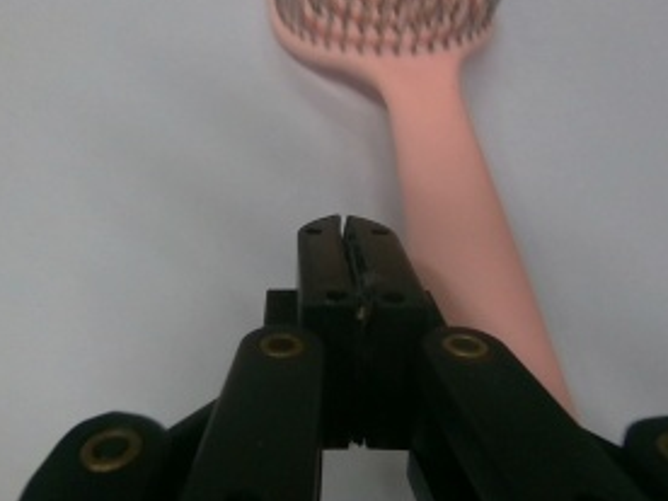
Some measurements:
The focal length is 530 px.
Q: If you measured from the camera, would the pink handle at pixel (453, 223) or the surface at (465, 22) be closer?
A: the pink handle at pixel (453, 223)
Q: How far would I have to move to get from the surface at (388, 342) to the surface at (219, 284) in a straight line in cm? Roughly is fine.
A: about 7 centimetres
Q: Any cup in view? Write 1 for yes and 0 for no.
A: 0
